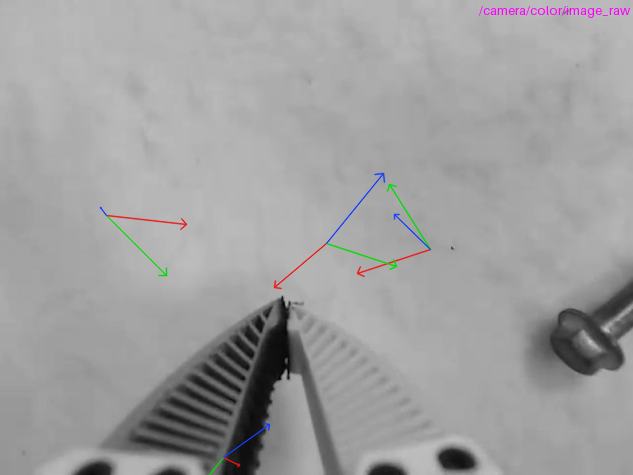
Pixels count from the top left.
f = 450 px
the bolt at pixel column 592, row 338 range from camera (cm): 12.6
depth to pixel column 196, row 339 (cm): 14.7
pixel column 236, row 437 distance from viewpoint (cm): 8.4
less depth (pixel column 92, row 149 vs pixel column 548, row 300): pixel column 548, row 300
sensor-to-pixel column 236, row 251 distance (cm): 15.2
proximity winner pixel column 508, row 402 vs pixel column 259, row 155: pixel column 508, row 402
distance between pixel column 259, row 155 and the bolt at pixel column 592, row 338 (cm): 11.9
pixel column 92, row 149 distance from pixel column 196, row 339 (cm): 8.1
